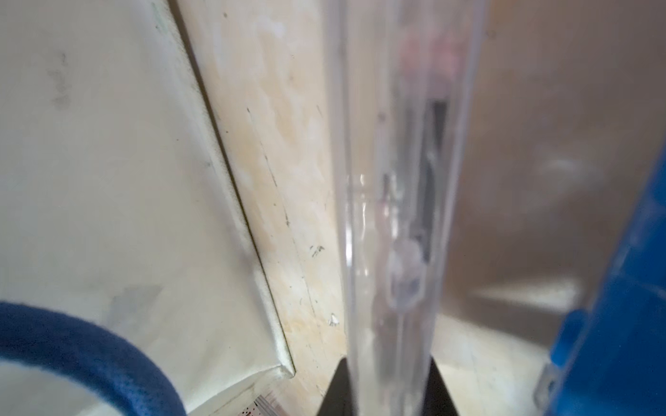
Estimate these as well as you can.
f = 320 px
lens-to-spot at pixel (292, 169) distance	5.0 in
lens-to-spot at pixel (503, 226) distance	2.8 in
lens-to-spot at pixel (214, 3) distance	4.6 in
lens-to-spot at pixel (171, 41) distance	5.6 in
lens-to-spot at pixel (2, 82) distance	4.7 in
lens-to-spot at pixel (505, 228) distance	2.8 in
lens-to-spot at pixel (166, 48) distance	5.6 in
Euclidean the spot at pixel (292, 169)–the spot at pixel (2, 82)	3.7 in
